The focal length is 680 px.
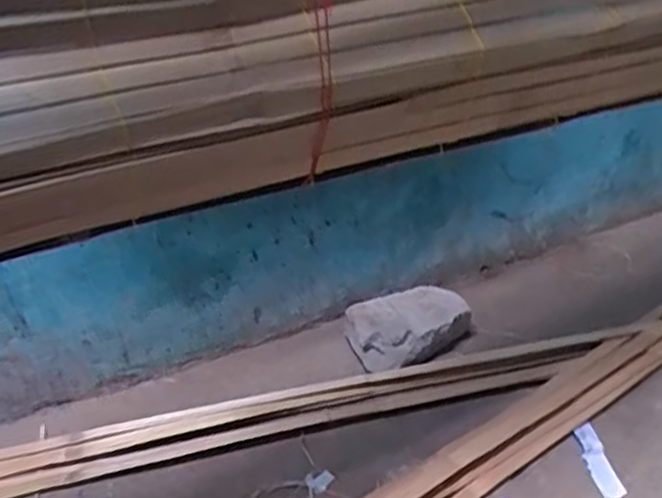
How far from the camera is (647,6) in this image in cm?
66.0

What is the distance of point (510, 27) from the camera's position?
1.912ft

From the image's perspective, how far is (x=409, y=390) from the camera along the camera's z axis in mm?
1054

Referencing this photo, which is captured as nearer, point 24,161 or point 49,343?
point 24,161

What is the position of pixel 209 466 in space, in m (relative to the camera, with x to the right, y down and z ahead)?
(-0.171, 0.304, 0.957)

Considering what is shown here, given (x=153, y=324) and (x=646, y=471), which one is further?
(x=153, y=324)

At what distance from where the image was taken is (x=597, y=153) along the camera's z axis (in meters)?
1.32

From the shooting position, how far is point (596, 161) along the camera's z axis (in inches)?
52.65

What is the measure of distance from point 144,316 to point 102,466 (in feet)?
0.73

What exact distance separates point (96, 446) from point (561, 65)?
77.9 cm

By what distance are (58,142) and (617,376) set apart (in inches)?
35.83

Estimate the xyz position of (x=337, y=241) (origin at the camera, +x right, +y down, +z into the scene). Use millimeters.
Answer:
(11, -13, 1170)

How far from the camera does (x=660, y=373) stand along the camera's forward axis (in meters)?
1.07

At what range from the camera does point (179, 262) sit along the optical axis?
3.389 feet

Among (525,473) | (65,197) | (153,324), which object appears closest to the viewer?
(65,197)

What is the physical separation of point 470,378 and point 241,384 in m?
0.36

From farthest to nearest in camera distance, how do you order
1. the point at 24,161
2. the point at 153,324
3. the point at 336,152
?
the point at 153,324 > the point at 336,152 > the point at 24,161

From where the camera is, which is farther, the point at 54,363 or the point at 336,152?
the point at 54,363

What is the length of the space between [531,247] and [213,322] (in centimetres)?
69.6

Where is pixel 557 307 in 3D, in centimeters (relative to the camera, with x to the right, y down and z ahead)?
(42.7, 11.0, 128.7)

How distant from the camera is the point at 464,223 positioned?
1257 mm

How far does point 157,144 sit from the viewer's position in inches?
18.90

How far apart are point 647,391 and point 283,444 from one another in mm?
558
